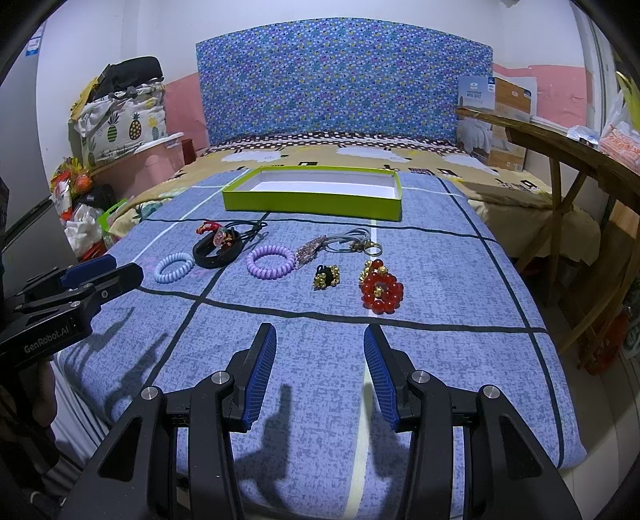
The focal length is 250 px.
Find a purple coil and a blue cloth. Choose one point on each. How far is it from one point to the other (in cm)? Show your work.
Purple coil: pixel (261, 251), depth ≈ 26.8 cm
Blue cloth: pixel (467, 327), depth ≈ 17.6 cm
Offset across the image ≈ 20.1 cm
Depth offset = 26.8 − 17.6 = 9.2 cm
Total distance = √(offset across the image² + depth offset²) = √(20.1² + 9.2²) = 22.1 cm
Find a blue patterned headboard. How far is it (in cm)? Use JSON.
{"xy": [345, 75], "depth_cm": 113.4}
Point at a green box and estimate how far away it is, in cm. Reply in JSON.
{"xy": [287, 197], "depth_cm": 34.4}
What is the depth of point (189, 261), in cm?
25.7
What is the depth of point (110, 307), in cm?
20.0
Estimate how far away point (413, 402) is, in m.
0.066
